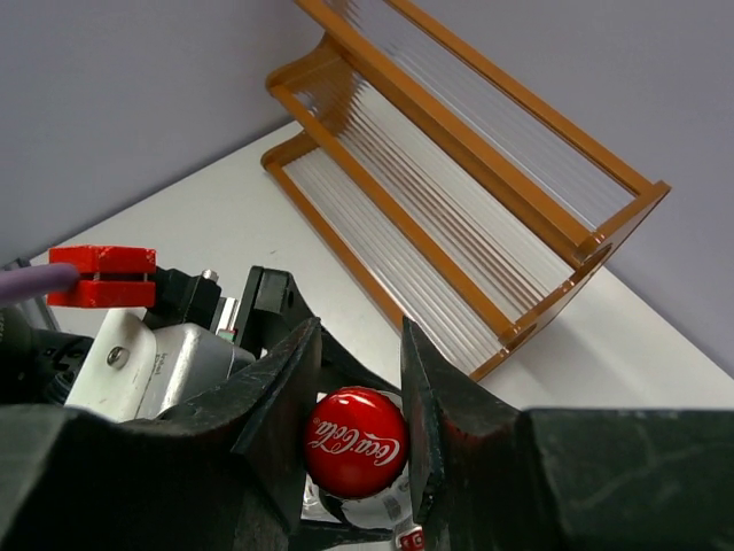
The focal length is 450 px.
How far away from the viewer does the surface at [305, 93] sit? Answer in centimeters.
Approx. 67.8 centimeters
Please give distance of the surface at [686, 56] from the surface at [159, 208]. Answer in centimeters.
Approx. 73.6 centimeters
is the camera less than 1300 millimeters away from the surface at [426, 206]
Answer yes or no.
Yes
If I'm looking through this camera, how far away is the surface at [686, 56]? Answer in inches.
Approx. 17.7 inches
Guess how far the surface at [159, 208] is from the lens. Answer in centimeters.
Approx. 73.6 centimeters
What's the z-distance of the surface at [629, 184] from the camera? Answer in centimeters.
Approx. 38.6 centimeters
